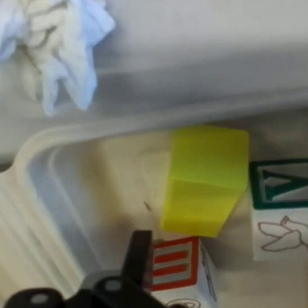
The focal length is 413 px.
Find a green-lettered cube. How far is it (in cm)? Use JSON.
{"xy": [292, 209], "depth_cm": 16.1}
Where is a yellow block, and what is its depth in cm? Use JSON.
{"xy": [205, 181], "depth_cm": 16.3}
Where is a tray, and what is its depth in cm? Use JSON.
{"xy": [259, 305], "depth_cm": 25.5}
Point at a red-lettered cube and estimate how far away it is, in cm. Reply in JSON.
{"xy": [176, 271], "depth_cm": 19.7}
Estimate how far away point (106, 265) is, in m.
0.204
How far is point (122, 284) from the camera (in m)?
0.116
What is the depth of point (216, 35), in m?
0.143
